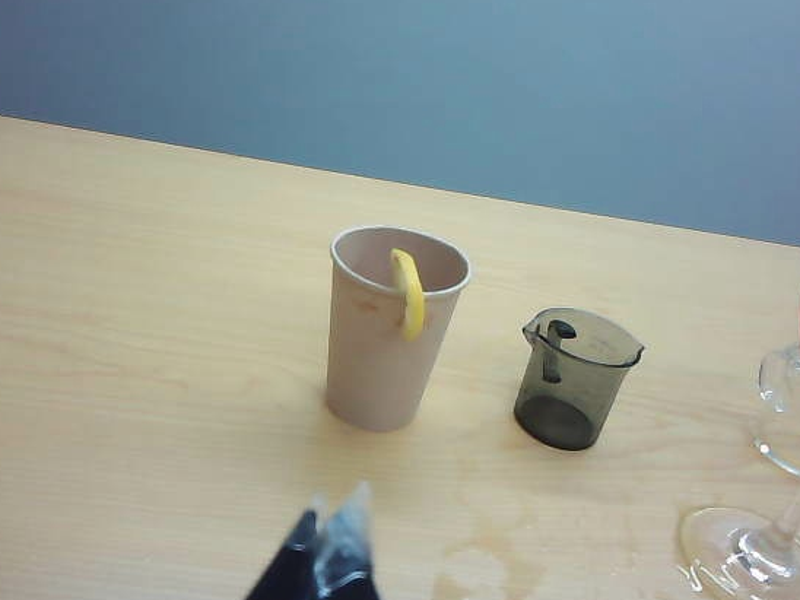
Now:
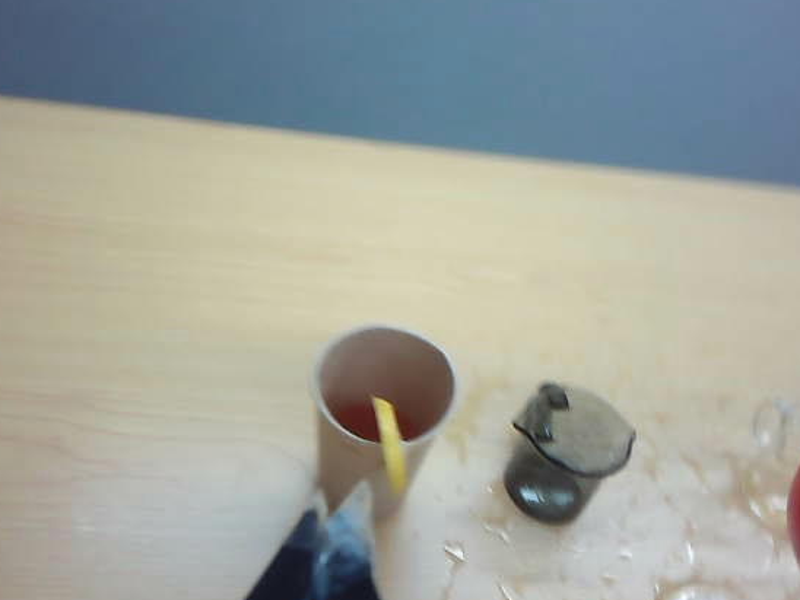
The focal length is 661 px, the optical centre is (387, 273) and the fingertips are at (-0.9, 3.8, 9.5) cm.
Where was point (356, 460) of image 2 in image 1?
[374, 322]
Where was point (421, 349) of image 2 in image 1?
[432, 243]
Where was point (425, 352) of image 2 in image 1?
[437, 245]
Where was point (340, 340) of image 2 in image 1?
[358, 232]
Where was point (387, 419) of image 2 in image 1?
[409, 267]
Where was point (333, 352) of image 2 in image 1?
[351, 238]
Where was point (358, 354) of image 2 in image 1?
[374, 243]
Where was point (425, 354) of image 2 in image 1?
[437, 246]
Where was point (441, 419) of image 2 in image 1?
[458, 285]
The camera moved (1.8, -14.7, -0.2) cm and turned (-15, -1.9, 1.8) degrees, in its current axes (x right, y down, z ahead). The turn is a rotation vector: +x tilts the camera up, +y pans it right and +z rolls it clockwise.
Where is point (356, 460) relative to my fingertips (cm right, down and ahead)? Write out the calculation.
In image 1: (374, 322)
Lens distortion: small
Without the rotation = (374, 322) rotated by (15, 1.9, -1.8) degrees = (395, 147)
Disparity in y = 147 - 460 = -313 px
Pixels from centre = 147 - 273 = -126 px
Depth = (focal length × move down - pixels from centre × move ahead) / disparity = (661 × (-14.7) - (-126) × (-0.2)) / (-313) = (-9716.7 - 25.2) / (-313) = -9741.9 / (-313) = 31.1 cm
Right of the camera = (x - centre x) × depth / focal length = (356 - 387) × 31.1 / 661 = -1.5 cm
Down from the camera = (y - centre y) × depth / focal length = (460 - 273) × 31.1 / 661 = 8.8 cm
Offset = (right, down, depth) - fingertips = (-1.5, 8.8, 31.1) - (-0.9, 3.8, 9.5) = (-0.6, 5.0, 21.6) cm
Would closing now pinch that exact spot? no
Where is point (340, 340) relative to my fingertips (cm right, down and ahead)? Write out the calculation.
In image 1: (358, 232)
Lens distortion: small
Without the rotation = (358, 232) rotated by (15, 1.9, -1.8) degrees = (375, 52)
Disparity in y = 52 - 340 = -288 px
Pixels from centre = 52 - 273 = -221 px
Depth = (focal length × move down - pixels from centre × move ahead) / disparity = (661 × (-14.7) - (-221) × (-0.2)) / (-288) = (-9716.7 - 44.2) / (-288) = -9760.9 / (-288) = 33.9 cm
Right of the camera = (x - centre x) × depth / focal length = (340 - 387) × 33.9 / 661 = -2.4 cm
Down from the camera = (y - centre y) × depth / focal length = (340 - 273) × 33.9 / 661 = 3.4 cm
Offset = (right, down, depth) - fingertips = (-2.4, 3.4, 33.9) - (-0.9, 3.8, 9.5) = (-1.5, -0.4, 24.4) cm
Would closing now pinch that exact spot? no
